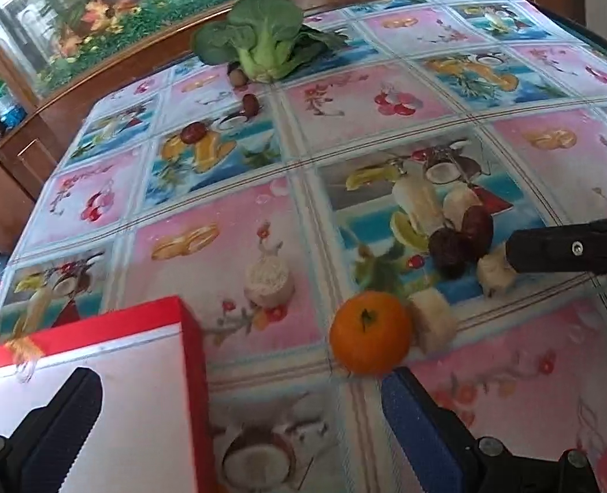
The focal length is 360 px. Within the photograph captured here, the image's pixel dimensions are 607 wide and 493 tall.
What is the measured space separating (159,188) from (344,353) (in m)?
0.220

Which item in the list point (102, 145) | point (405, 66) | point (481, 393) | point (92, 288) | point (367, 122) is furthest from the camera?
point (102, 145)

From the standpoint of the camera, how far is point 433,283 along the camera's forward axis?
0.169 m

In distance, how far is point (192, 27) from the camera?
37.80 inches

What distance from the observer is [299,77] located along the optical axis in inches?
14.08

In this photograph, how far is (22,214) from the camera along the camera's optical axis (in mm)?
1117

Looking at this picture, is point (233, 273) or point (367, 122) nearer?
point (233, 273)

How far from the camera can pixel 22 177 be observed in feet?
3.412

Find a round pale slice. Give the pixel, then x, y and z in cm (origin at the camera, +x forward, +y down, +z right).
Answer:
[269,283], at (17.3, 1.8, -1.7)

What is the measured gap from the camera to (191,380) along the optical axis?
138 mm

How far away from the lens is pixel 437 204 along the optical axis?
0.199m

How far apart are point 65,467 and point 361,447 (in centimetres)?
11.0

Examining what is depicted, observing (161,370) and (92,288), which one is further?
(92,288)

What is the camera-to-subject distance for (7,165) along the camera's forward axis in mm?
969

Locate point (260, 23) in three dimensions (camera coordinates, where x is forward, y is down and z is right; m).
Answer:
(0.321, -0.235, -0.035)

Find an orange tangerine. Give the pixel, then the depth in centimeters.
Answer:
[370,332], 13.2 centimeters

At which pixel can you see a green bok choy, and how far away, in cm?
[265,34], 32.6 cm

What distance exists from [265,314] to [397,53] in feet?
1.084

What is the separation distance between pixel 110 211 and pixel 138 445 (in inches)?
8.46

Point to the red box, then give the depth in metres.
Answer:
[195, 355], 0.154 metres

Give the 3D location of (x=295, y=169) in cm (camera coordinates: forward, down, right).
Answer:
(24.9, -5.5, -0.5)
